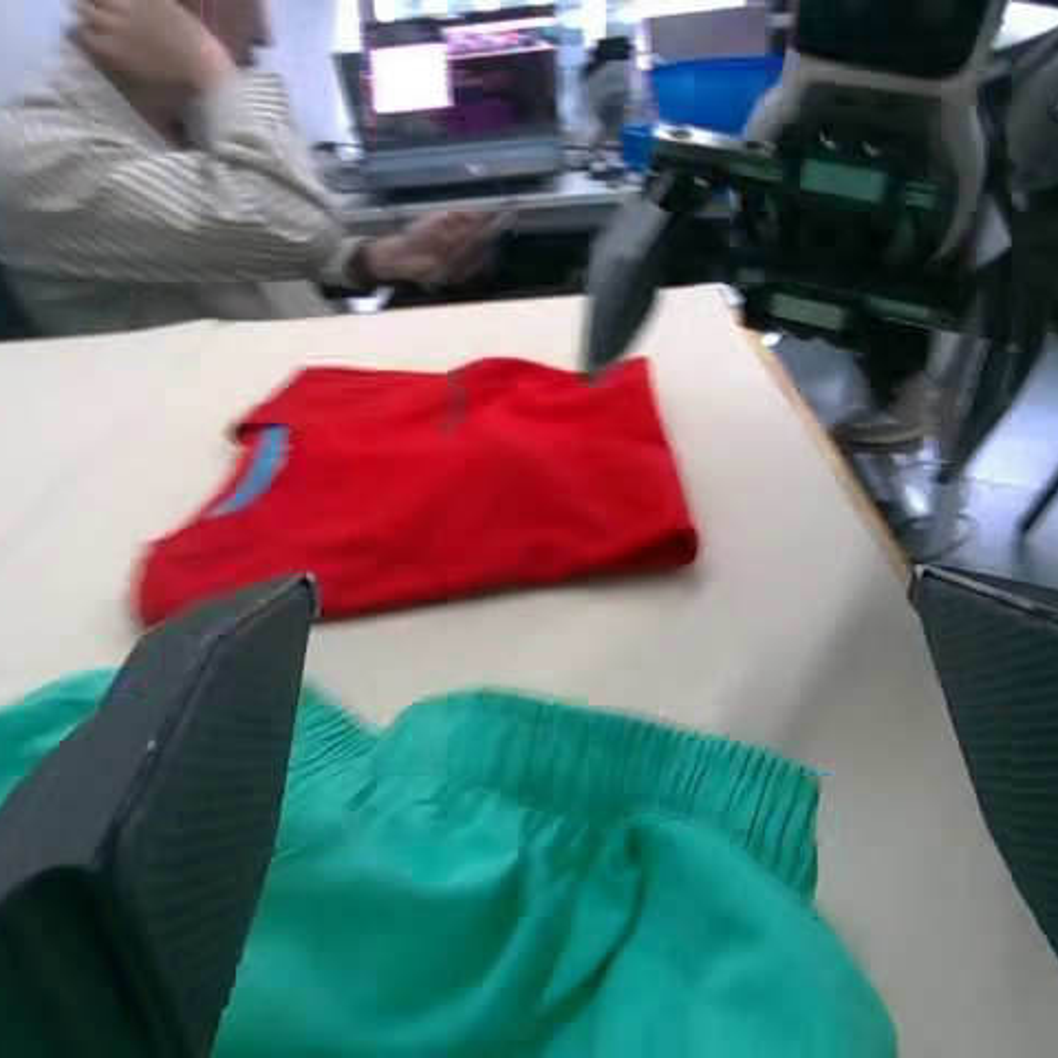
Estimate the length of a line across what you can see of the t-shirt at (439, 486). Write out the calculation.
Physical size ≈ 21.9 cm
Edges: (213, 498), (678, 474)
Size in the image = √((678 - 213)² + (498 - 474)²) = 466 px
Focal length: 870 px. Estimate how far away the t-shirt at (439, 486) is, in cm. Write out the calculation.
Distance from the camera = focal length · physical size / size in the image = 870 · 21.9 / 466 = 40.9 cm
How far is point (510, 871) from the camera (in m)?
0.189
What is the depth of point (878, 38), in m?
0.207
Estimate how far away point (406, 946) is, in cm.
17.2
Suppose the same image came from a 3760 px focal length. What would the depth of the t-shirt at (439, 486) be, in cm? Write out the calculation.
Distance from the camera = focal length · physical size / size in the image = 3760 · 21.9 / 466 = 176.7 cm
